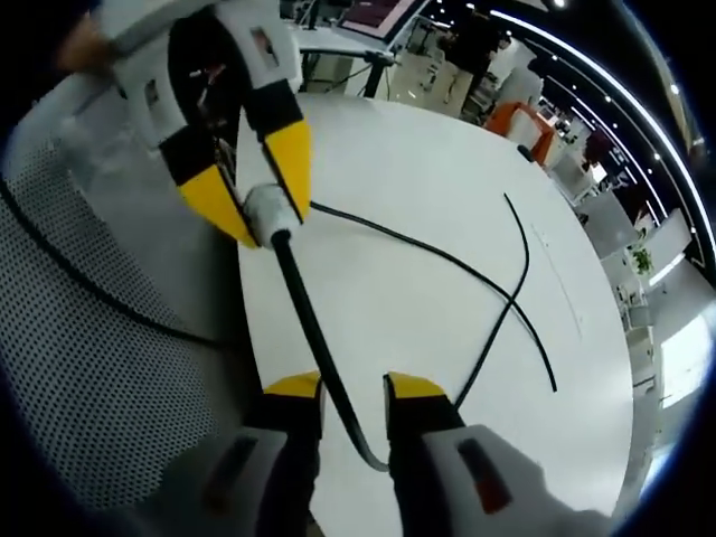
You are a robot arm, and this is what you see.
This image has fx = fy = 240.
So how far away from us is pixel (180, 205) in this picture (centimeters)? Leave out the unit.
22.1
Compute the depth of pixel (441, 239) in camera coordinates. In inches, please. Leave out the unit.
12.1
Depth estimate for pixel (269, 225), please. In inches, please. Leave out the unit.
3.9
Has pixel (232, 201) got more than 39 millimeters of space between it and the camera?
yep
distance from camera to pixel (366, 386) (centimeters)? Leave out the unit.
19.4
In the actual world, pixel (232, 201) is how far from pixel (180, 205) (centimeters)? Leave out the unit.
20.8
